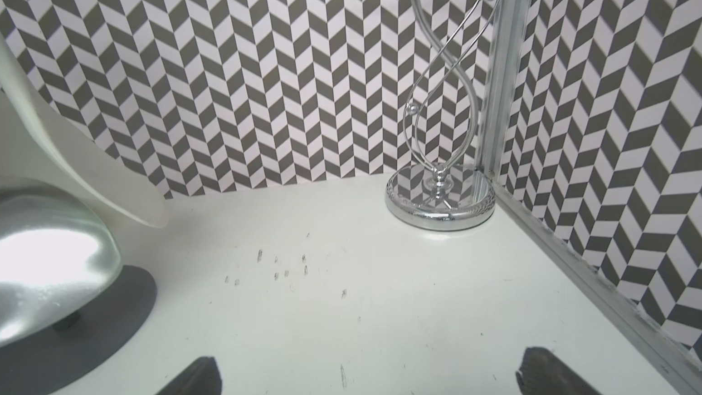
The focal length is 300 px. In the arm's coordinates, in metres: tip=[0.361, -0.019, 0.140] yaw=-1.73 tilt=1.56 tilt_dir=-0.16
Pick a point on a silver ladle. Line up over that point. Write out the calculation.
Silver ladle: at (29, 266)
Where the gripper would land: below the image
Gap right in the image: about -0.218 m
Gap up in the image: about 0.099 m
Image right, in the arm's axes = (cos(yaw), sin(yaw)) = (cos(-1.73), sin(-1.73)) = (-0.159, -0.987)
Image up, in the arm's axes = (-sin(yaw), cos(yaw)) = (0.987, -0.159)
Move = gap right * image right + gap up * image up = -0.218 * (-0.159, -0.987) + 0.099 * (0.987, -0.159) = (0.132, 0.199) m
New position = tip + move = (0.361, -0.019) + (0.132, 0.199) = (0.493, 0.180) m
Distance to move = sqrt(0.132^2 + 0.199^2) = 0.239 m
Already lined up (within 0.02 m)? 0.239 >= 0.02, so no
